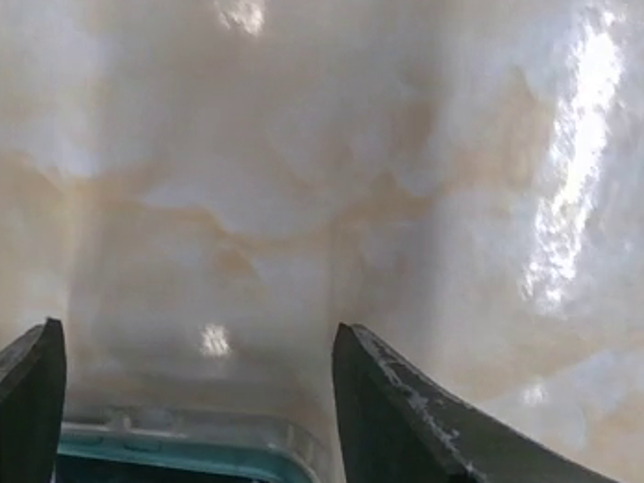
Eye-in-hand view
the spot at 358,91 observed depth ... 13.8 cm
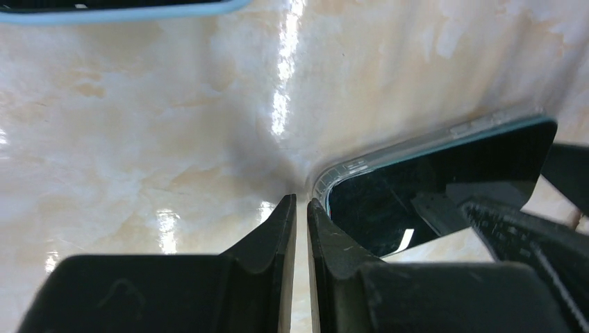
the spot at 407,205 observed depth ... 17.2 cm
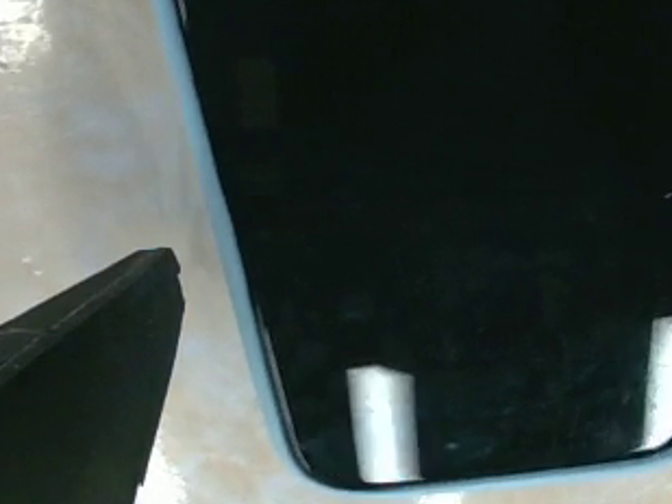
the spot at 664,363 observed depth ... 15.3 cm
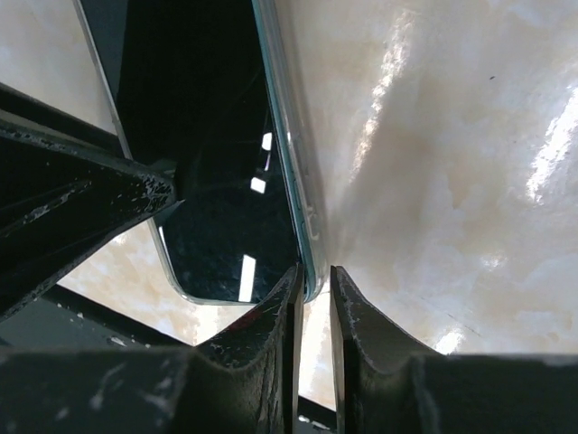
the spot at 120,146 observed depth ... 16.9 cm
